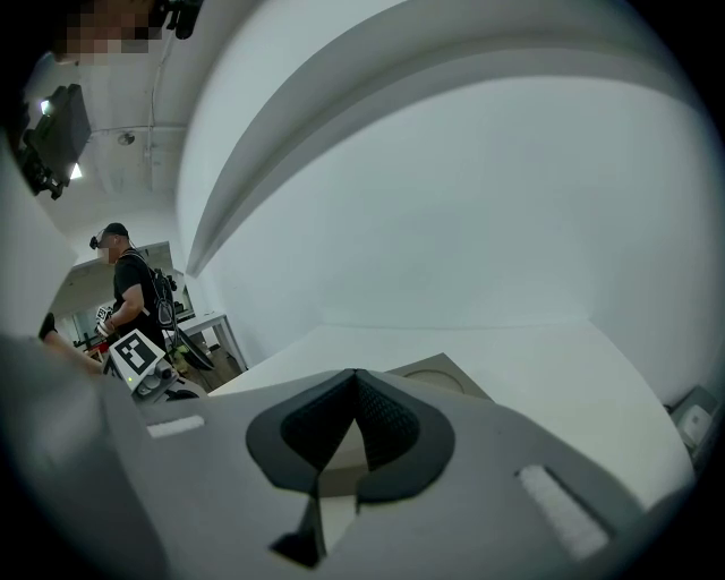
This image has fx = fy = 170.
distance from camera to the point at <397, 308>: 18.1in
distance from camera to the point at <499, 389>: 7.6in
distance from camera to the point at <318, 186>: 19.2in
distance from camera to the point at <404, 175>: 13.8in
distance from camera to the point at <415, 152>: 12.7in
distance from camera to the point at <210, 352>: 90.8in
